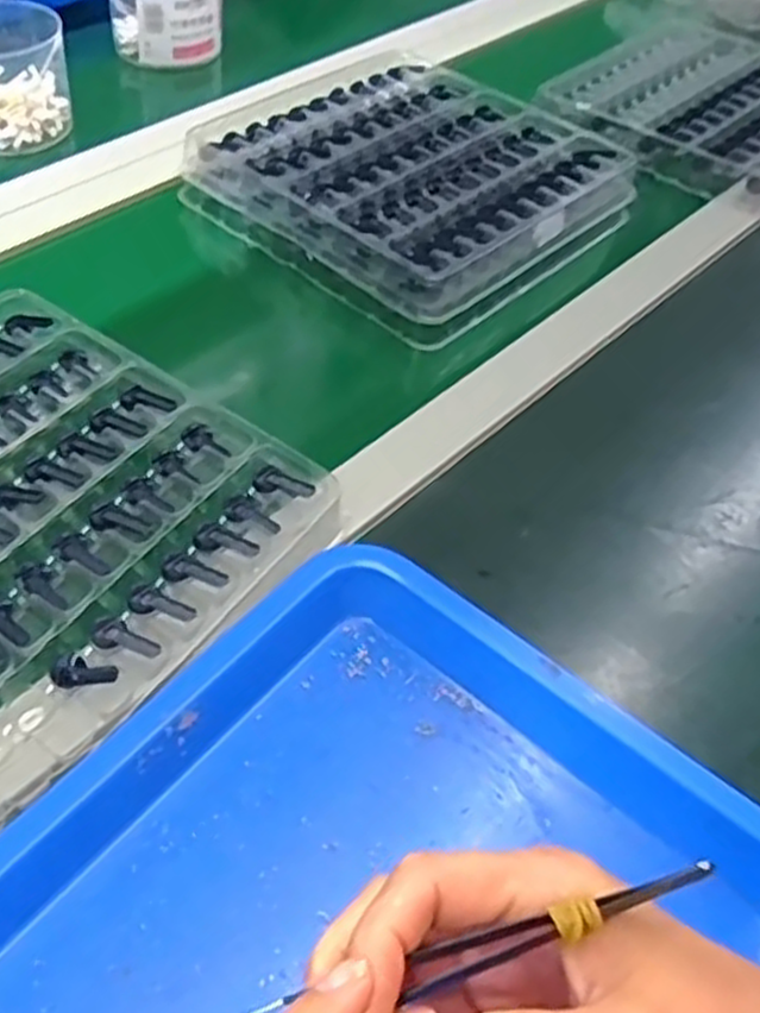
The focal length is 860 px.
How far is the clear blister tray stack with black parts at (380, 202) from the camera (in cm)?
66.0
